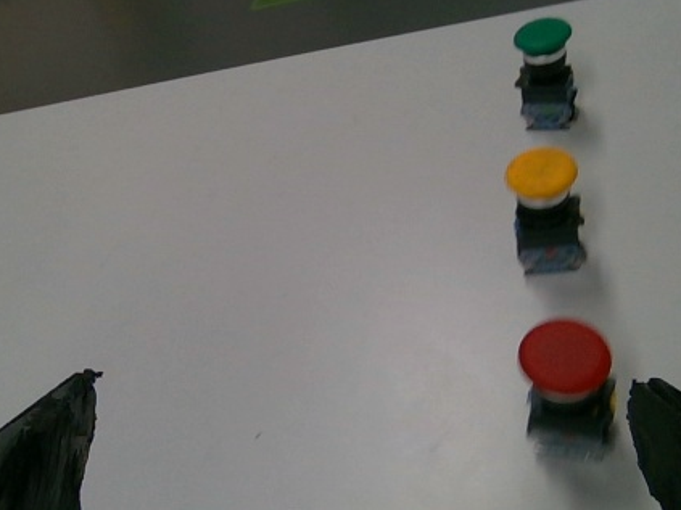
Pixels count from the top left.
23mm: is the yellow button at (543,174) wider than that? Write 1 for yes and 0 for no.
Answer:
1
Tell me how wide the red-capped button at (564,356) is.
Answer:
around 38mm
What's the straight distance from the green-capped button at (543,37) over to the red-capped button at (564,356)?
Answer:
around 255mm
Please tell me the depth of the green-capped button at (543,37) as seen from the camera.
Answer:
around 441mm
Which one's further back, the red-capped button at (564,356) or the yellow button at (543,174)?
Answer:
the yellow button
